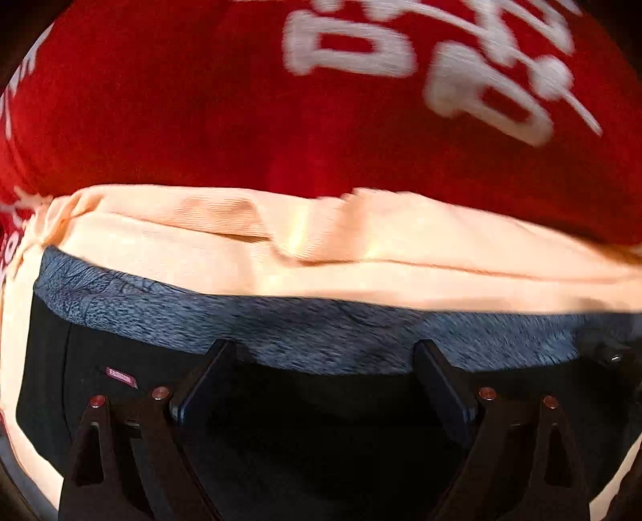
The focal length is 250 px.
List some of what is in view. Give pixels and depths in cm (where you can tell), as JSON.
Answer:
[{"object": "heathered blue-grey waistband", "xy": [281, 333], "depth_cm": 12.0}, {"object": "small pink label", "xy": [120, 378]}, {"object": "peach cloth", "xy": [361, 260], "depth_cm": 11.6}]

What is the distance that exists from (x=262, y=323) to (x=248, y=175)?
0.071 m

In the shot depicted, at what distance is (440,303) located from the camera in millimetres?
116

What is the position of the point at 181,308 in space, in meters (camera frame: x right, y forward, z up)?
(-0.078, 0.120, -0.020)

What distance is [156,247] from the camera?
0.118 m

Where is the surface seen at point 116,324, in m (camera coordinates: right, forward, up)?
(-0.136, 0.118, -0.034)

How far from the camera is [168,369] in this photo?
0.381 feet

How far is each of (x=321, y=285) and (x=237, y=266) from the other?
0.141 ft

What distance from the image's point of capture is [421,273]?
4.55 inches

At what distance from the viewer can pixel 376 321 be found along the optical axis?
0.389 ft

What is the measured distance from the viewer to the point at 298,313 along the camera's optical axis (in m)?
0.118

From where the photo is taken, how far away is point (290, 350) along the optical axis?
120mm

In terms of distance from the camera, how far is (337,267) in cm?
11.7

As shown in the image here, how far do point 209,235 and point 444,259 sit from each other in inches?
4.73

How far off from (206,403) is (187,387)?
13 millimetres
